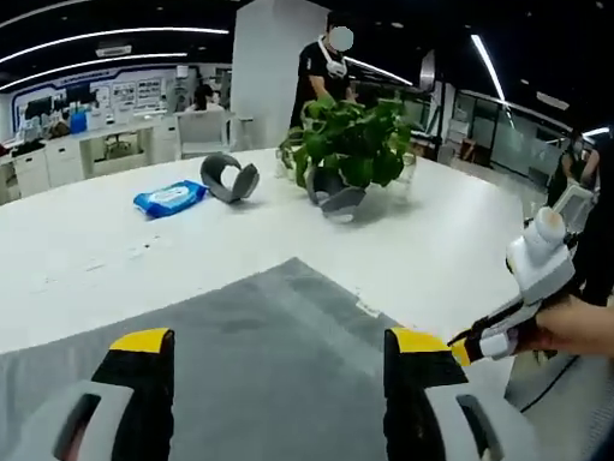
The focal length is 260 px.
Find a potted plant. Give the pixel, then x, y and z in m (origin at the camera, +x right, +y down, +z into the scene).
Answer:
(352,145), at (0.115, -0.208, 0.601)

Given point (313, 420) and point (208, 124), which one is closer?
point (313, 420)

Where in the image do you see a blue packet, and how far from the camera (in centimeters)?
(170, 198), 54.7 centimeters

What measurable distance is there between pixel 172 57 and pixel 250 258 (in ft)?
21.401

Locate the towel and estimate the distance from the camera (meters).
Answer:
[261, 333], 0.297 meters

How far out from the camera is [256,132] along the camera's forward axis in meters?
3.169

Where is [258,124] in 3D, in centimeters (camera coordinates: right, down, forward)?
(-62.4, -140.0, 311.8)

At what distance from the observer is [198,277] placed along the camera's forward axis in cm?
36.9

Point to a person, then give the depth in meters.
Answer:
(322, 64), 1.300 meters

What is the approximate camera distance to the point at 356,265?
1.464 feet

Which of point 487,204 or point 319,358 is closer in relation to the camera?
point 319,358

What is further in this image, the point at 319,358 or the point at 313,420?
the point at 319,358

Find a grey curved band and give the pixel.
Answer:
(230, 175)

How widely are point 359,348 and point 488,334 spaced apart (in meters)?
0.158

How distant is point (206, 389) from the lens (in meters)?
0.214

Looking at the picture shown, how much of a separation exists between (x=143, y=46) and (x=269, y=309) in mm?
6622

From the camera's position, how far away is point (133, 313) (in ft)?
0.910

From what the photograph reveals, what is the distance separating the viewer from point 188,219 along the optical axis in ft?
1.729

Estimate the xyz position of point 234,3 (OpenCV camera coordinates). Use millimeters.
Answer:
(-1145, -3836, 2875)

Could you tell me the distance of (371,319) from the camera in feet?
1.099

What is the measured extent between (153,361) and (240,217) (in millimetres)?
499

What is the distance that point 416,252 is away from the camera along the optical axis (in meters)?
0.504
